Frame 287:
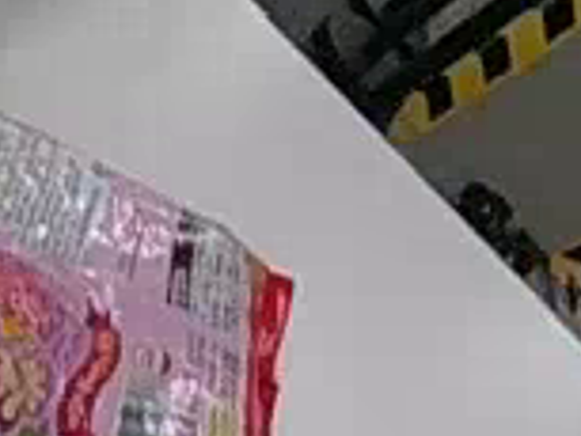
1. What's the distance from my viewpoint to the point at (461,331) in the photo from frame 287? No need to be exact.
56 centimeters.
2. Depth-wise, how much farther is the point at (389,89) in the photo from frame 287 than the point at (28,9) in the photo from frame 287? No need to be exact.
109 centimeters.
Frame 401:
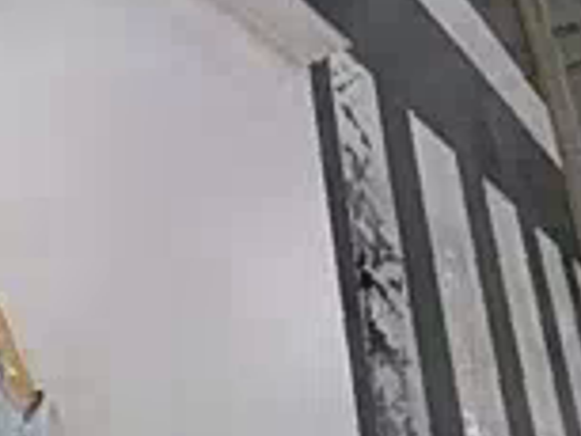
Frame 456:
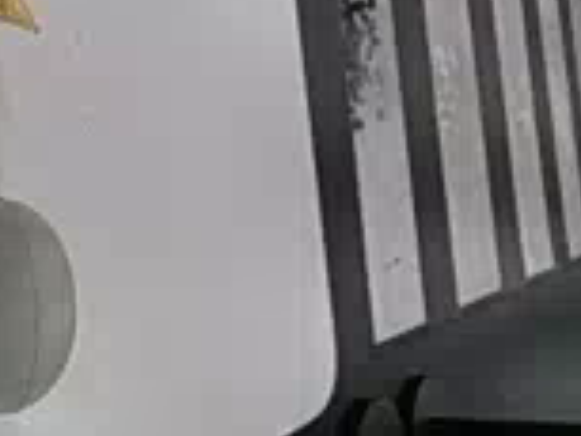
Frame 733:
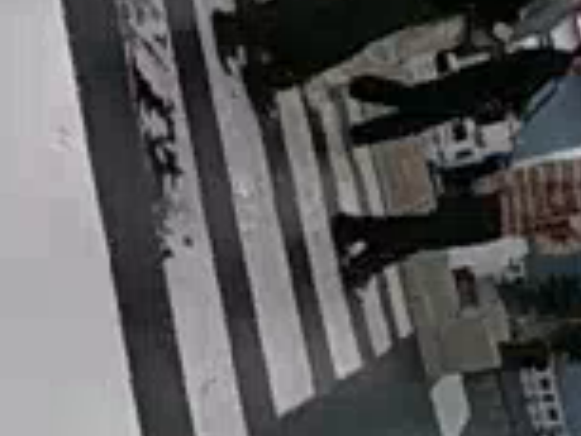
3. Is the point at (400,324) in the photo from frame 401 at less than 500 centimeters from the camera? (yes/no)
Yes.
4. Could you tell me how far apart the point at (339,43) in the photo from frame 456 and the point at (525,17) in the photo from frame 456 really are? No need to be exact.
234 centimeters.
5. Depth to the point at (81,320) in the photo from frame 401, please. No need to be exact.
38 centimeters.
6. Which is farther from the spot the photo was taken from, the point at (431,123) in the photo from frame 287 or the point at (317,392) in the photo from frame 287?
The point at (431,123) in the photo from frame 287.
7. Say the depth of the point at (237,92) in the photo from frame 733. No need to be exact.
359 centimeters.
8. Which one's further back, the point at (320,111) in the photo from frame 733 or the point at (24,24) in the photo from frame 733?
The point at (320,111) in the photo from frame 733.
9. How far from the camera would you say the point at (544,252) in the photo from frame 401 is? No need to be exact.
511 centimeters.
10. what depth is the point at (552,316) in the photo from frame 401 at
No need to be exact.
476 centimeters.
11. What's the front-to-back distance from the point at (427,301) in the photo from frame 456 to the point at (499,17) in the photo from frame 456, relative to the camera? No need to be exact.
114 centimeters.
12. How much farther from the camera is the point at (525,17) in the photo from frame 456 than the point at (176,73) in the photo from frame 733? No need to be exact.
145 centimeters.
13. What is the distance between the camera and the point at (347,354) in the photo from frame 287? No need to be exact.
48 centimeters.
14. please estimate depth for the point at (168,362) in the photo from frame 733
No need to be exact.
239 centimeters.
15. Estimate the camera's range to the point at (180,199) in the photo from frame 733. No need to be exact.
272 centimeters.
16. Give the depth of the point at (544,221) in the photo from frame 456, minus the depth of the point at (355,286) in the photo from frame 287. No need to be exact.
382 centimeters.
